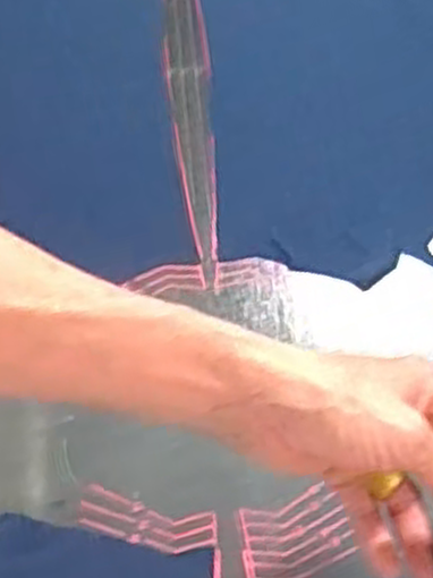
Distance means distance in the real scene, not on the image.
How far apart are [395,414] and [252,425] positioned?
6.1 centimetres

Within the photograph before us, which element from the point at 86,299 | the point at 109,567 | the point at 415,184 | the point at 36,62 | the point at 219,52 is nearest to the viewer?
the point at 86,299

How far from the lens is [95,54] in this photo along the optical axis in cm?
73.6

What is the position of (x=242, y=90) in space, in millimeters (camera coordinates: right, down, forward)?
(19, -142, 648)

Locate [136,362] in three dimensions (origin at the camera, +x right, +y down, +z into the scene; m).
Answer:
(-0.032, 0.030, 0.374)

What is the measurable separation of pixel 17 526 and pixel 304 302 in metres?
0.21

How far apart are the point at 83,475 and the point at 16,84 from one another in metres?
0.36

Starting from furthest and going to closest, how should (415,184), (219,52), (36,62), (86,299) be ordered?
(36,62)
(219,52)
(415,184)
(86,299)

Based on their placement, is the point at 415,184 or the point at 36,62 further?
the point at 36,62

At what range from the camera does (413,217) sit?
587 mm

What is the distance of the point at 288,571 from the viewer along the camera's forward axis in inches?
19.02

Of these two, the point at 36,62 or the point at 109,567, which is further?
the point at 36,62

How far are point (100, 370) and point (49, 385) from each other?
0.02 m

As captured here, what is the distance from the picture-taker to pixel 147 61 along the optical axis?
2.388 feet

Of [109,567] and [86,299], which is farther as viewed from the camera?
[109,567]

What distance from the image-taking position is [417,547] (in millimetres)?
430

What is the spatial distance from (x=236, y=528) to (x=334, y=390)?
152mm

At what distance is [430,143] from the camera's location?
621 millimetres

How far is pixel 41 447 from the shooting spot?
0.52 meters

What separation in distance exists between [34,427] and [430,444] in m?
0.24

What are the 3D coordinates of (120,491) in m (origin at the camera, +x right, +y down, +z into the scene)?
(-0.053, 0.112, 0.506)

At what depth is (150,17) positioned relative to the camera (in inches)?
28.85

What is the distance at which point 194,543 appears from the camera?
49.2 cm
